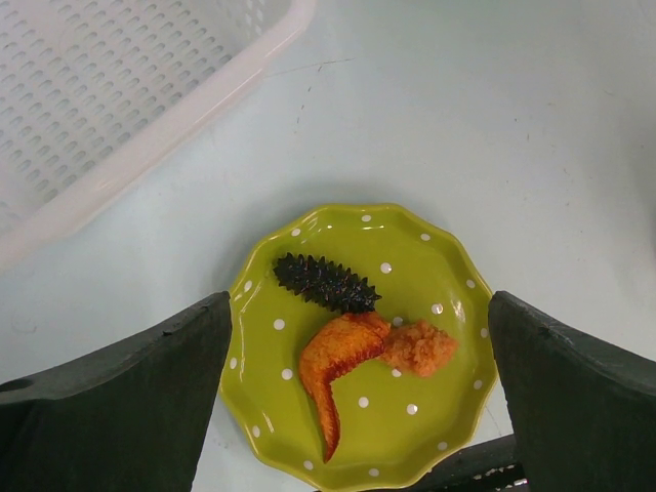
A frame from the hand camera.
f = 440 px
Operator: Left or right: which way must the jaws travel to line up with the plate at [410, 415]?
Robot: right
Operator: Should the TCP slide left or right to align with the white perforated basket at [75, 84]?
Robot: left
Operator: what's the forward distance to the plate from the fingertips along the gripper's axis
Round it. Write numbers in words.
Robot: three centimetres
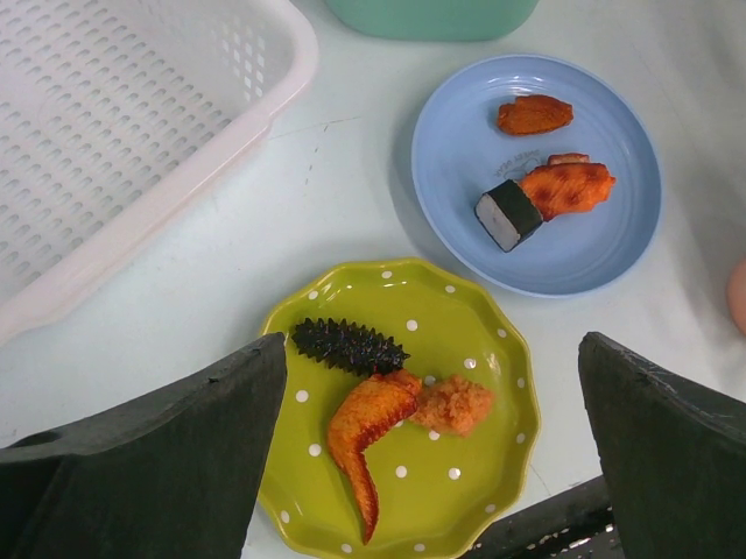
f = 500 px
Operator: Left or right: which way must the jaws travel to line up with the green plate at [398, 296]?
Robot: left
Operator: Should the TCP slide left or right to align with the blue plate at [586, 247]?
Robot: right
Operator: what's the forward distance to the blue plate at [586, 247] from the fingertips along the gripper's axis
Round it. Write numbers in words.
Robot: nineteen centimetres
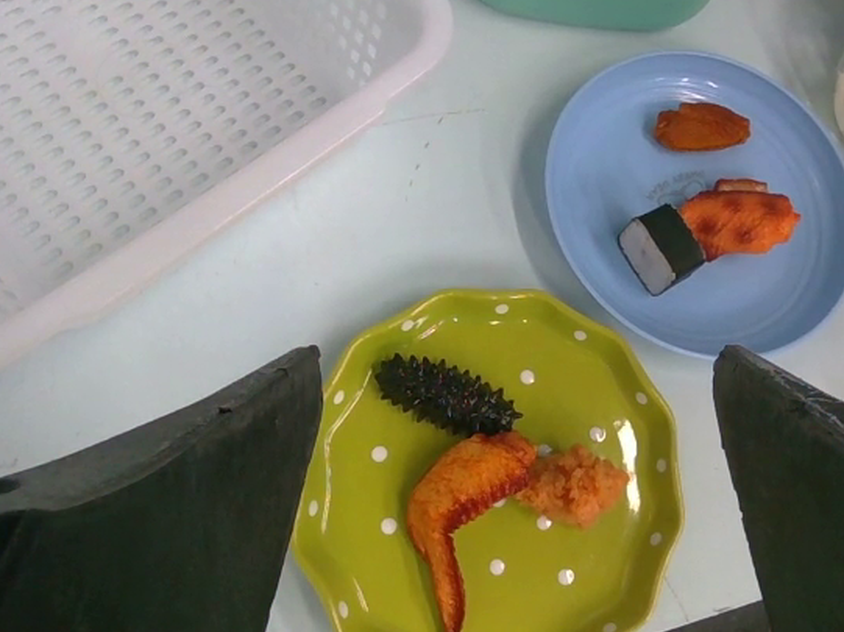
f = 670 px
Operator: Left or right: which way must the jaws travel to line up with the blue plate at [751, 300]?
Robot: right
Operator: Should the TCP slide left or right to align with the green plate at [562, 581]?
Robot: right
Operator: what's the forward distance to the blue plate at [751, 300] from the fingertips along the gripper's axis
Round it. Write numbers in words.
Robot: seventeen centimetres
